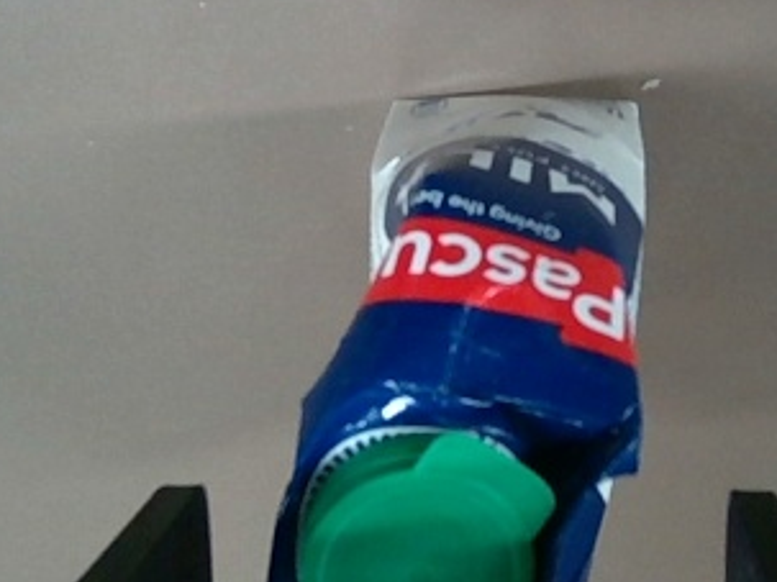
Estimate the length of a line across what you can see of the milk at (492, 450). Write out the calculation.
Real size ≈ 4.8 cm
Opposite edges: (302, 429), (636, 466)
Apparent size = √((636 − 302)² + (466 − 429)²) = 336 px
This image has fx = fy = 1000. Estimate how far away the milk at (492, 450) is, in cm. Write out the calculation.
Depth = focal length × real size / apparent size = 1000 × 4.8 / 336 = 14.3 cm
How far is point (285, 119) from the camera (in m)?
0.306
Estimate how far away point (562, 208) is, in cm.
16.9
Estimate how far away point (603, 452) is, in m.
0.138
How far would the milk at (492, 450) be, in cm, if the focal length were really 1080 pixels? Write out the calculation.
Depth = focal length × real size / apparent size = 1080 × 4.8 / 336 = 15.4 cm
